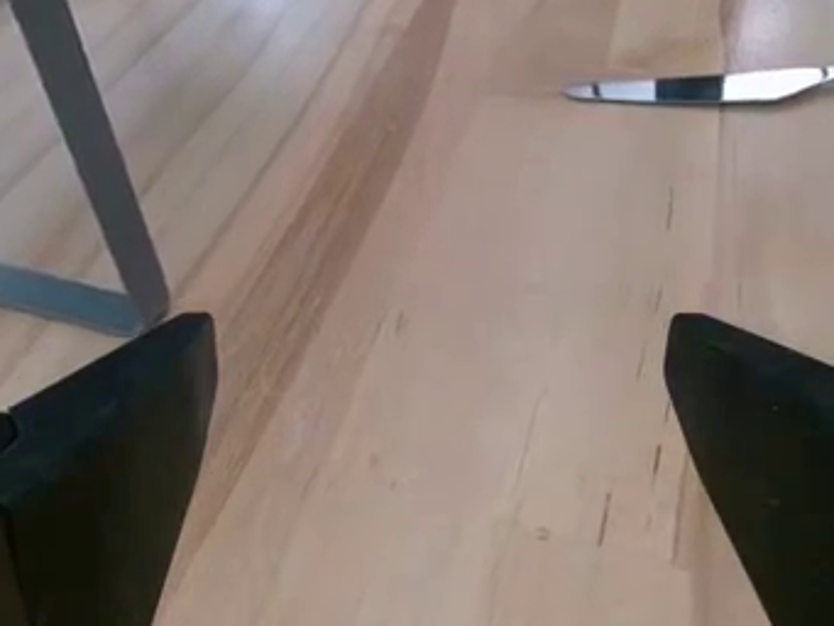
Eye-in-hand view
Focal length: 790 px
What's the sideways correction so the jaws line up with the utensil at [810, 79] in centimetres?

right 16.1 cm

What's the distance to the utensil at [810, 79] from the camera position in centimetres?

roughly 31.1 cm

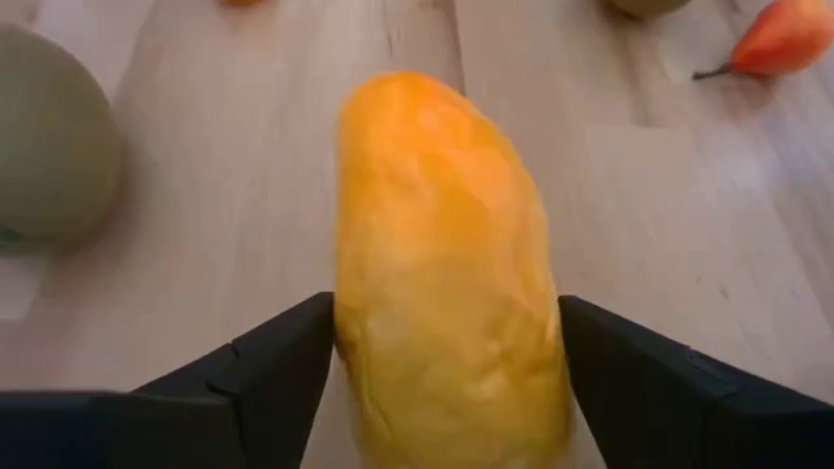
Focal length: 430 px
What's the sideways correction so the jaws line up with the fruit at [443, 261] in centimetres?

left 0.4 cm

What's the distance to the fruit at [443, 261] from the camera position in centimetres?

roughly 9.0 cm

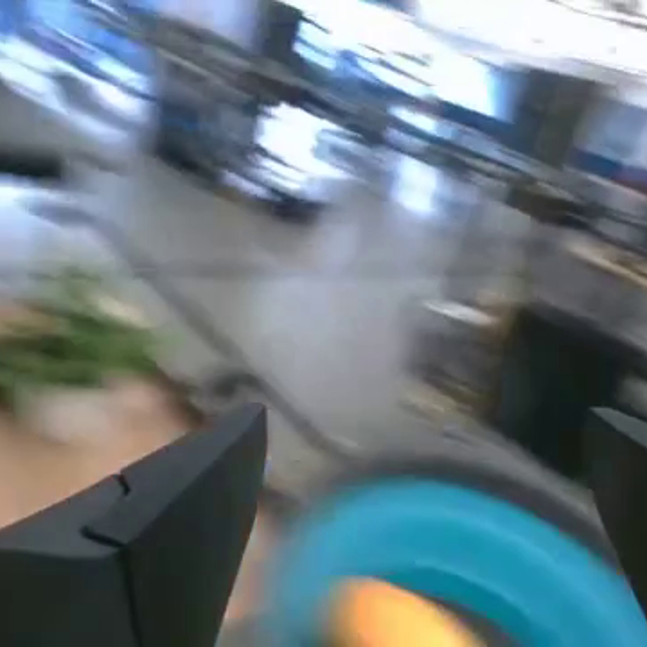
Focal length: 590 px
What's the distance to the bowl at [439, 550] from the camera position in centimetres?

roughly 30.2 cm

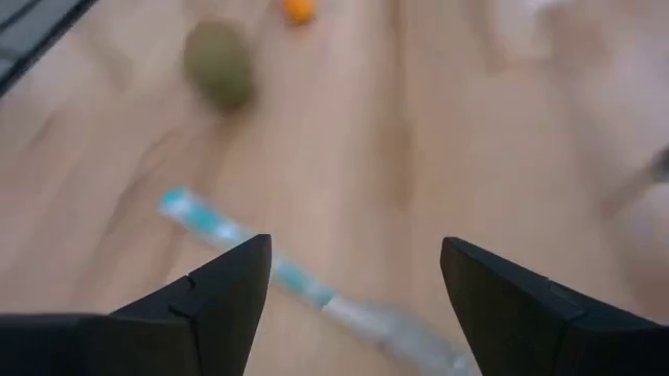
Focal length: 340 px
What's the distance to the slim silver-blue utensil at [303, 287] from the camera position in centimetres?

roughly 18.2 cm

